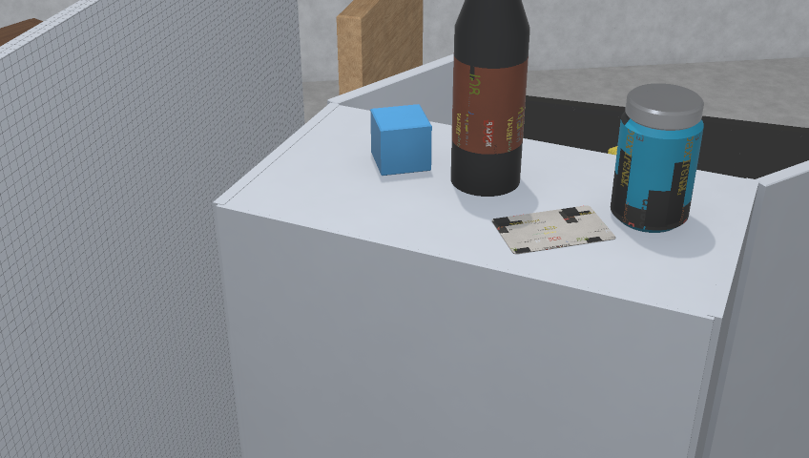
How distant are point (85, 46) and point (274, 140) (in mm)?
598

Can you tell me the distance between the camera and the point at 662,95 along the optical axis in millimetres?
773

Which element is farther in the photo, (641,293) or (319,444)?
(319,444)

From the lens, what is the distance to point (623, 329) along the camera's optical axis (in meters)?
0.739

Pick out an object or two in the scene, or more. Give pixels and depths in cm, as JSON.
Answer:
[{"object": "jar", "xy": [657, 157], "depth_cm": 76.3}, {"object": "block", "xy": [401, 139], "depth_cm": 87.0}]

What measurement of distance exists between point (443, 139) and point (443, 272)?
0.664 feet

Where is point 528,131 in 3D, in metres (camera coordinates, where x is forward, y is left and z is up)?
(1.705, -0.208, 0.164)

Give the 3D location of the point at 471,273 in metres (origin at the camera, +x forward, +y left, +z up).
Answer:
(0.769, -0.051, -0.034)

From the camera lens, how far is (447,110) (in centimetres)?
113.8

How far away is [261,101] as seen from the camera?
164.3cm

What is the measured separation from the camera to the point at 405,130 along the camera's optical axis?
2.841 ft

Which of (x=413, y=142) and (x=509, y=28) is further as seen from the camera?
(x=413, y=142)

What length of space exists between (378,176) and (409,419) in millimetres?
211

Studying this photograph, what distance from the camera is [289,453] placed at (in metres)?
0.959

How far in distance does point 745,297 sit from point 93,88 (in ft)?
2.444

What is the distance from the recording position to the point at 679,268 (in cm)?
76.0

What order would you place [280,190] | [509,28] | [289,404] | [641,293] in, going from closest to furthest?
1. [641,293]
2. [509,28]
3. [280,190]
4. [289,404]

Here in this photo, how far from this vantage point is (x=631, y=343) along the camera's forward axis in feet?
2.436
